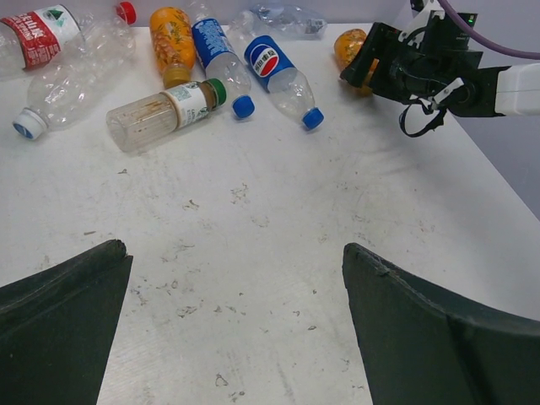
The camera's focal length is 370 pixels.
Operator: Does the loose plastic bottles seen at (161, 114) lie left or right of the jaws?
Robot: Left
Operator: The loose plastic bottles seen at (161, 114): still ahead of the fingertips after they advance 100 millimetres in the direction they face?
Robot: Yes
